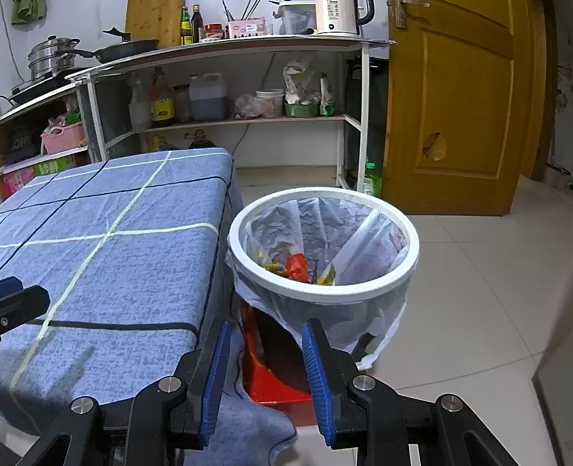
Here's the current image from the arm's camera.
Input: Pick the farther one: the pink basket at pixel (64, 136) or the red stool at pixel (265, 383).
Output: The pink basket
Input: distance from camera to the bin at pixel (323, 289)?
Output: 0.279 meters
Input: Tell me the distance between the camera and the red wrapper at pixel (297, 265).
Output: 0.479 meters
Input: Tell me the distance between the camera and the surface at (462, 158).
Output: 1.120 meters
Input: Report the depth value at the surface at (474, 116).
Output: 1.023 meters
